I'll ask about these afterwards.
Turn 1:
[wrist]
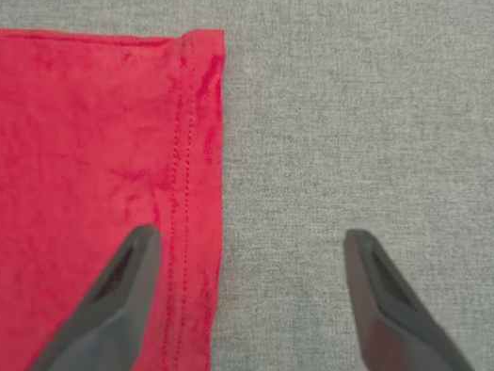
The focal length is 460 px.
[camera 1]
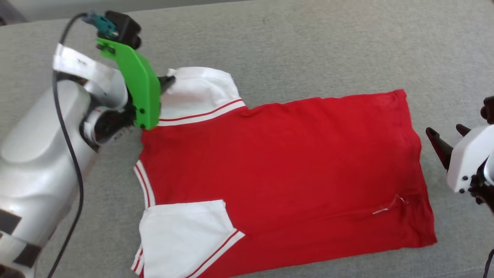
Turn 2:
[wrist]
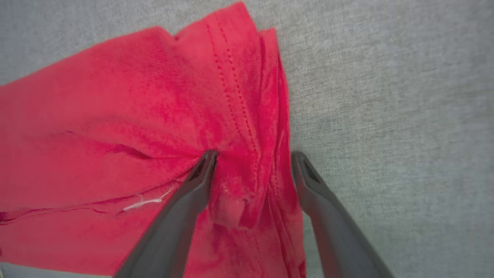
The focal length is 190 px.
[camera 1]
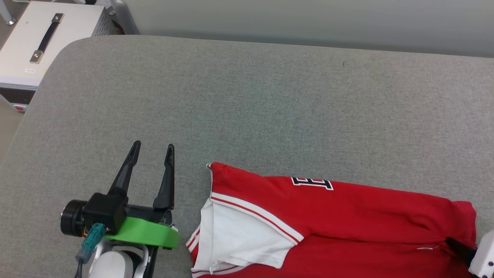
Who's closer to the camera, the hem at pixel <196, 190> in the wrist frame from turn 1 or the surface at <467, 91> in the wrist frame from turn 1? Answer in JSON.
{"estimate": "hem at pixel <196, 190> in the wrist frame from turn 1"}
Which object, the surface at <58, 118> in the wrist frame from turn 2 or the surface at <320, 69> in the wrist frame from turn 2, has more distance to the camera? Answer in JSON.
{"estimate": "surface at <58, 118> in the wrist frame from turn 2"}
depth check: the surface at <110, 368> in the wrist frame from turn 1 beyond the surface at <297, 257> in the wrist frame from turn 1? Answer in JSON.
{"estimate": false}
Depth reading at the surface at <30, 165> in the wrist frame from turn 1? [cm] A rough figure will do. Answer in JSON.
{"estimate_cm": 17}
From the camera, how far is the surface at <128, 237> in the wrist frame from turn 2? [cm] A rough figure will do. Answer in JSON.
{"estimate_cm": 12}
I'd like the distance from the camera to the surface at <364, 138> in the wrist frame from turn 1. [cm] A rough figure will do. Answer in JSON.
{"estimate_cm": 18}
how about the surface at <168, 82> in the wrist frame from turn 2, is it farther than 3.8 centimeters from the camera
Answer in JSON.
{"estimate": true}
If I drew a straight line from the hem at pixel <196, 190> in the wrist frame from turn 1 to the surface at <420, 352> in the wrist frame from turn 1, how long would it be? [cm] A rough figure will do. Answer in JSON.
{"estimate_cm": 11}
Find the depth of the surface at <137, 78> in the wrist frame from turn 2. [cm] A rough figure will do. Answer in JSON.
{"estimate_cm": 10}
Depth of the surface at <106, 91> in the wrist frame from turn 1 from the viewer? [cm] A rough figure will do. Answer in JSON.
{"estimate_cm": 17}
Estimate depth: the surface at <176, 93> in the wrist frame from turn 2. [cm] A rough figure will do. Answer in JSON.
{"estimate_cm": 10}
